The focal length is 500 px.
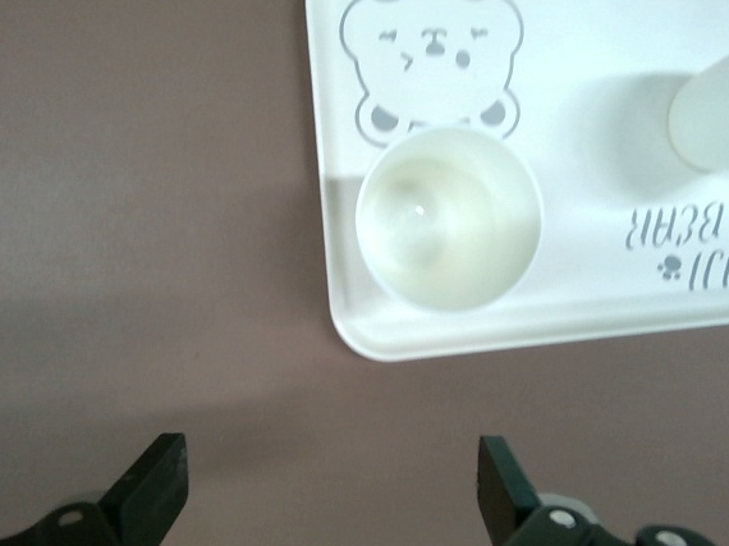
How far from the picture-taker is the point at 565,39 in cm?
28.5

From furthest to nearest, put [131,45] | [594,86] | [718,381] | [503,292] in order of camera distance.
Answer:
[718,381], [594,86], [131,45], [503,292]

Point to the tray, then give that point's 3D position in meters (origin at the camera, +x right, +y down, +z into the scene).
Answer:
(564, 40), at (0.116, -0.135, 0.285)

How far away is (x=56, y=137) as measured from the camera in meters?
0.25

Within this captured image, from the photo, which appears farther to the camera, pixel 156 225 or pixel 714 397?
pixel 714 397

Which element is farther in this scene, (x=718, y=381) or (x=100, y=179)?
(x=718, y=381)

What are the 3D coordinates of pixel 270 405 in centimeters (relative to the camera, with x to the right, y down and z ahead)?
(-5.2, 7.4, 27.5)

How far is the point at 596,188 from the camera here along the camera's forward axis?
0.29 m

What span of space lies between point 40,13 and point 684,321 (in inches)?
15.80

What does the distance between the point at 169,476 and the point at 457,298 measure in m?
0.14

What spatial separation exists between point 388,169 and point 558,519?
199 millimetres

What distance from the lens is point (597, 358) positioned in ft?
0.98

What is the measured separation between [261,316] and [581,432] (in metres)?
0.20

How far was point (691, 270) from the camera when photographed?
304 mm

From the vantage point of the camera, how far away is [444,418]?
288mm

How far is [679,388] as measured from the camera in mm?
307

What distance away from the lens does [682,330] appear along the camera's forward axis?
305 mm

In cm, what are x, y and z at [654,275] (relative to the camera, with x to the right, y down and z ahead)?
(17.7, 0.2, 30.1)
